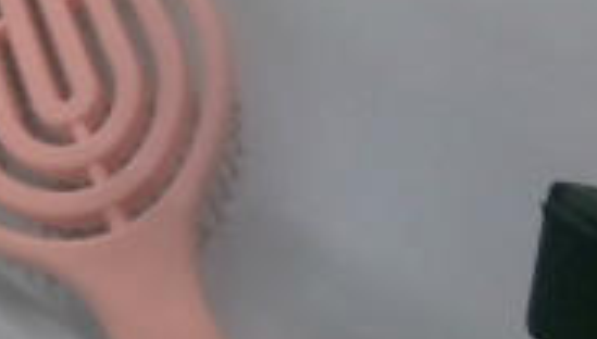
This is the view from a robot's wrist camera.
(1) Which one is deeper in the image, the spot at pixel (523, 164) or the hairbrush @ (57, 89)?
Solution: The spot at pixel (523, 164)
(2) Pick the farther one: the spot at pixel (190, 109) or the spot at pixel (481, 167).
Solution: The spot at pixel (481, 167)
(3) Measure how far the spot at pixel (523, 164) and the hairbrush @ (57, 89) are from each other.
Solution: 0.106 m
(4) In this picture, how far from the camera is the spot at pixel (14, 44)?
Solution: 0.147 m
(5) Distance of the spot at pixel (197, 161) from the lens?
Solution: 0.137 m
